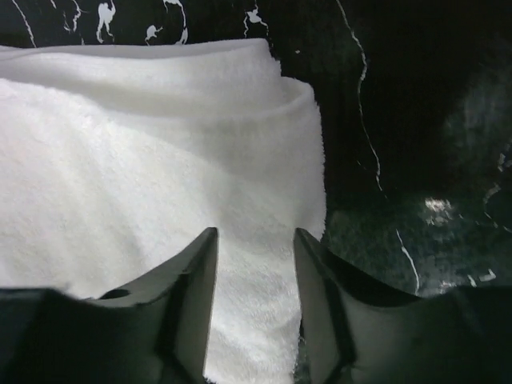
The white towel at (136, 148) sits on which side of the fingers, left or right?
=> left
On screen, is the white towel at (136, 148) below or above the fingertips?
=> above
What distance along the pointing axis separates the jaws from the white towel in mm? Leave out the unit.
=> 41
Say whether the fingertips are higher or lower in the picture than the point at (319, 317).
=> higher
